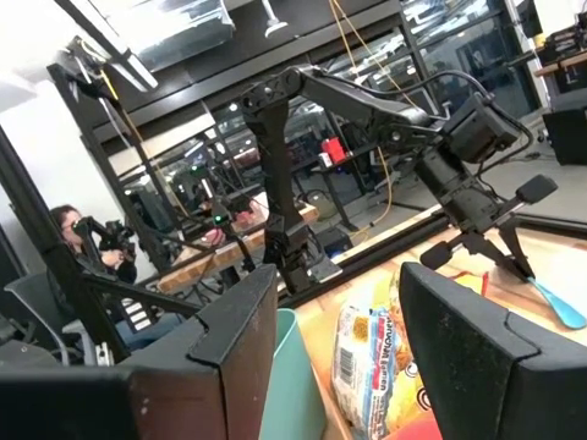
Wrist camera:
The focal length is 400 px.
the surface at (369, 379) depth estimate (feet):
1.1
camera-to-surface at (10, 99) distance (feet):
10.8
the surface at (335, 175) range from camera (feet):
13.7
